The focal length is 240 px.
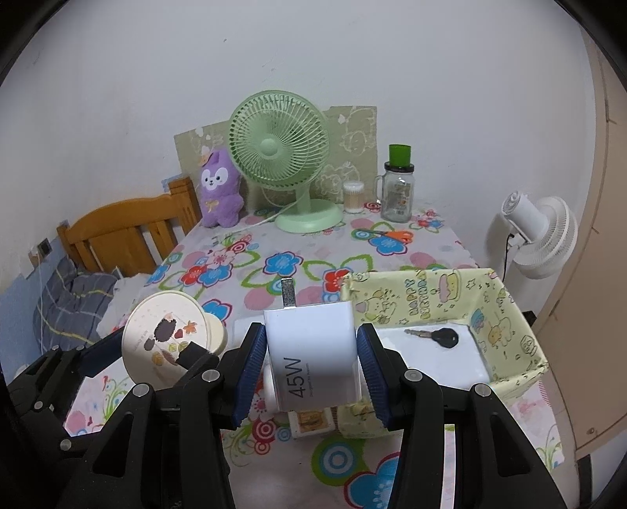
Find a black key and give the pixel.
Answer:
(439, 336)

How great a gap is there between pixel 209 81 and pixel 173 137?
0.207 metres

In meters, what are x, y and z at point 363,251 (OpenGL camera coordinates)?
(0.103, 0.033, -0.472)

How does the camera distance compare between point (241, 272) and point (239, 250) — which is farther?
point (239, 250)

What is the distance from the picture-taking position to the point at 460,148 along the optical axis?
21.83 inches

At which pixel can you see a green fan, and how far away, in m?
[282, 157], 0.419 m

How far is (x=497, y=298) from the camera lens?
0.220 meters

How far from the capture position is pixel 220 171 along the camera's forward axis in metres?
0.580

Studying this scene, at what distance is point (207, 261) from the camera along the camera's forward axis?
50.2cm

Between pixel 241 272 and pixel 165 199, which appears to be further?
pixel 165 199

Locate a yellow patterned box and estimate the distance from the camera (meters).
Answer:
[415, 298], 0.266 meters

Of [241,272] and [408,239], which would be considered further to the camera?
[408,239]

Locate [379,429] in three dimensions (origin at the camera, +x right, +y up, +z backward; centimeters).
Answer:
(5.2, -12.4, -15.0)

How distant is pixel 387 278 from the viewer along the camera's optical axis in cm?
25.5

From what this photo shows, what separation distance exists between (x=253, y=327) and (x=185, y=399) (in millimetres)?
55

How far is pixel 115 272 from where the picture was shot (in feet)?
2.665

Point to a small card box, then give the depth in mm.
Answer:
(314, 423), 203 mm

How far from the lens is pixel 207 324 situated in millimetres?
137

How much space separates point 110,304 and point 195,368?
0.640 m

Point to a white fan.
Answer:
[540,235]

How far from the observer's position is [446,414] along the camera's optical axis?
6.2cm

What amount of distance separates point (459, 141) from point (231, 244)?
0.701 meters
